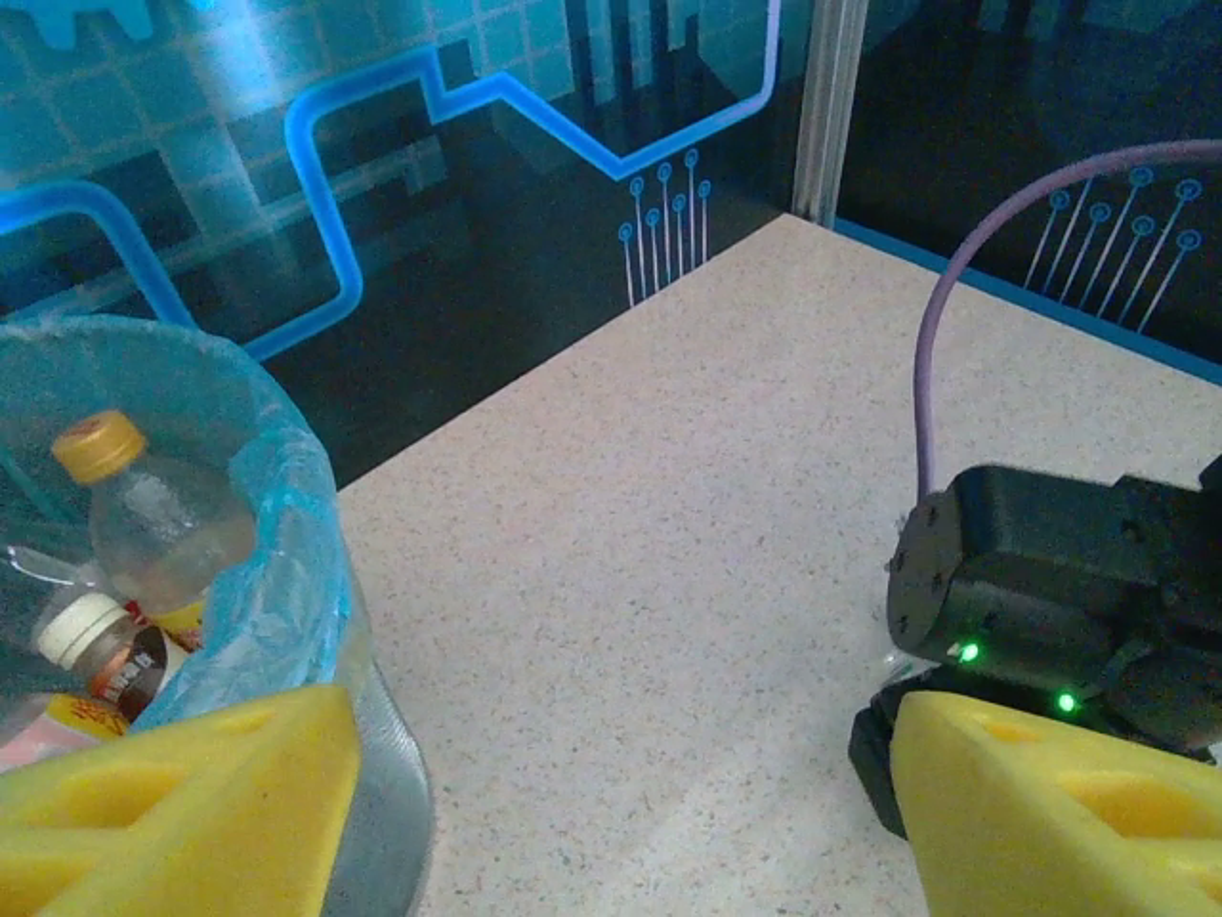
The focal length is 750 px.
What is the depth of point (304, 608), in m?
0.23
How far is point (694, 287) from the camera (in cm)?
78.4
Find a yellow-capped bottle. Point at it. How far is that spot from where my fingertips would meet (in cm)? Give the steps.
Where the fingertips would meet: at (621, 730), depth ≈ 9.3 cm
Yellow-capped bottle: at (161, 532), depth ≈ 32.6 cm
Forward = object depth - fingertip depth = 32.6 - 9.3 = 23.3 cm
Right of the fingertips ≈ -20.0 cm
Down from the fingertips ≈ -0.1 cm
Straight-line distance = sqrt(forward^2 + right^2 + down^2) = sqrt(23.3^2 + (-20.0)^2 + (-0.1)^2) = 30.7 cm
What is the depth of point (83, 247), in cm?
41.3
